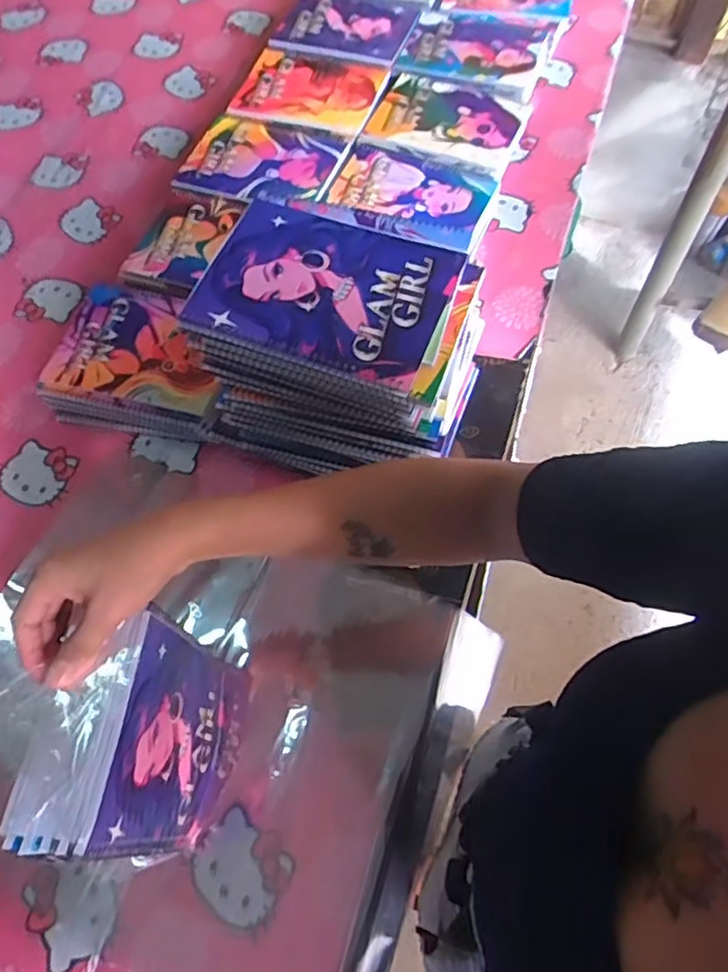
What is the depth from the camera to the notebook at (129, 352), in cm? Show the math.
Edge pixels: (49, 358), (219, 390)
Real size across the line of sight ≈ 19.4 cm
Size in pixels = √((219 − 49)² + (390 − 358)²) = 173 px
Focal length ≈ 650 px
Distance from the camera = focal length × real size / size in pixels = 650 × 19.4 / 173 = 72.9 cm
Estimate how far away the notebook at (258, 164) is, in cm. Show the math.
Edge pixels: (192, 150), (333, 175)
Real size across the line of sight ≈ 19.1 cm
Size in pixels = √((333 − 192)² + (175 − 150)²) = 143 px
Distance from the camera = focal length × real size / size in pixels = 650 × 19.1 / 143 = 86.8 cm
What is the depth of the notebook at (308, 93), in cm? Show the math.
Edge pixels: (225, 111), (390, 73)
Real size across the line of sight ≈ 24.1 cm
Size in pixels = √((390 − 225)² + (111 − 73)²) = 169 px
Distance from the camera = focal length × real size / size in pixels = 650 × 24.1 / 169 = 92.7 cm
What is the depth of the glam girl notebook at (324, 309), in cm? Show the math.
Edge pixels: (213, 260), (438, 326)
Real size across the line of sight ≈ 19.0 cm
Size in pixels = √((438 − 213)² + (326 − 260)²) = 234 px
Distance from the camera = focal length × real size / size in pixels = 650 × 19.0 / 234 = 52.8 cm
